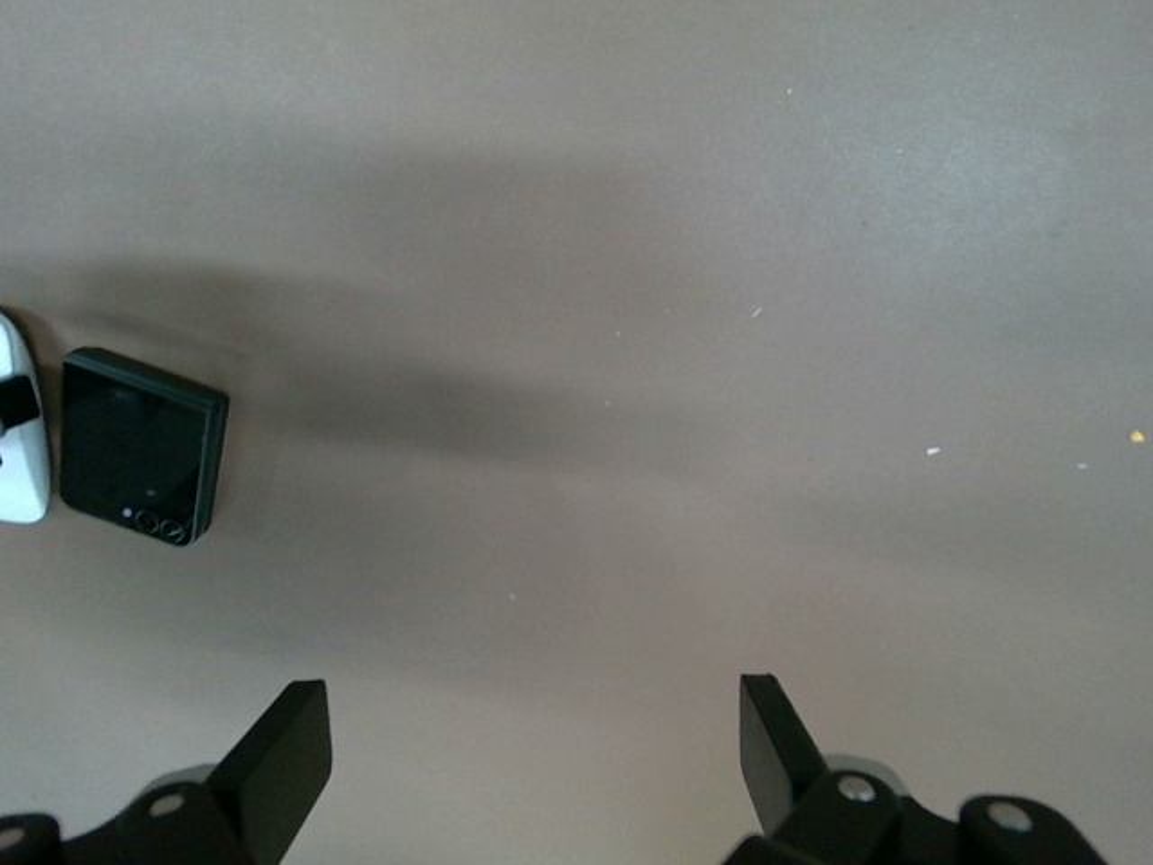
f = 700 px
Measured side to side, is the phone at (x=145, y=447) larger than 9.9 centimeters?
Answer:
no
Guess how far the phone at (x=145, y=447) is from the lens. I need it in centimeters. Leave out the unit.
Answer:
33.0
